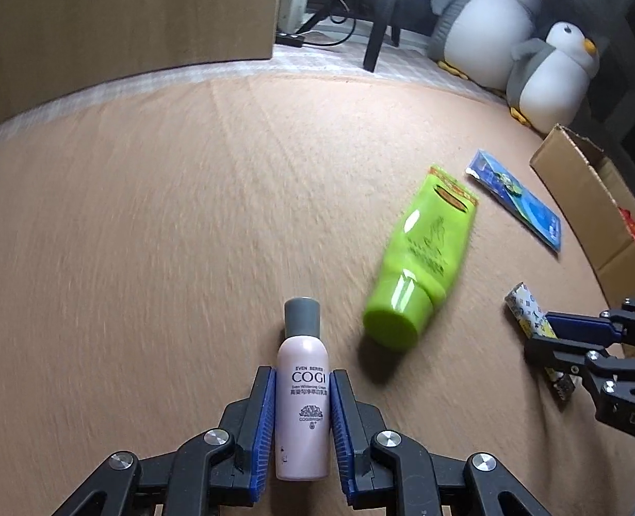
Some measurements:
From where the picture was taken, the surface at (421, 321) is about 5 in away.
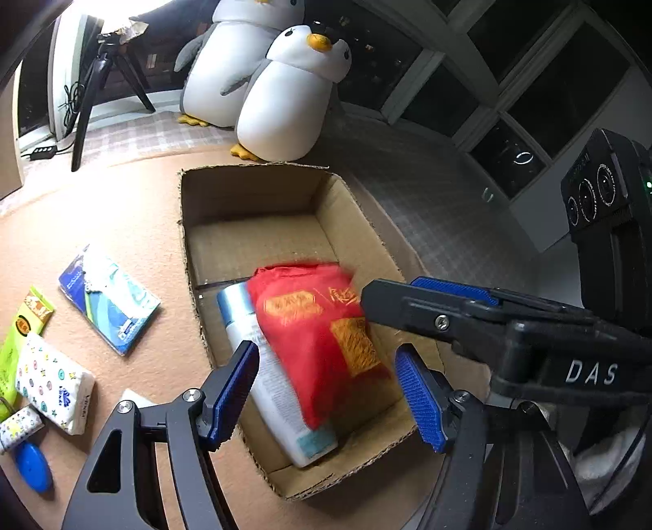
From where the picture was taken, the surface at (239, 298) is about 8 in away.
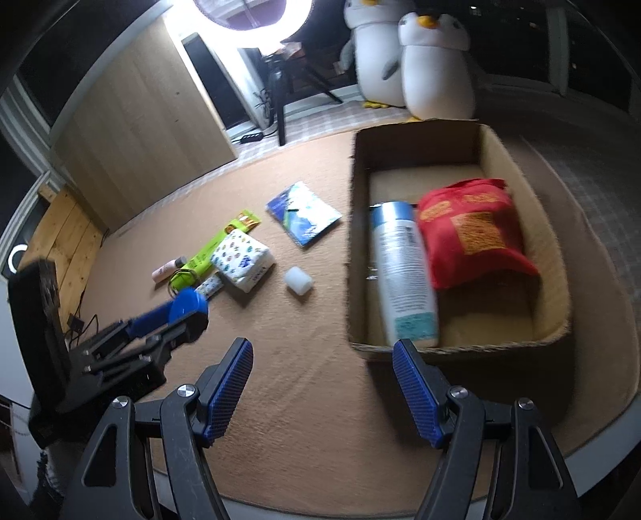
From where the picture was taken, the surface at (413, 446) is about 6 in away.
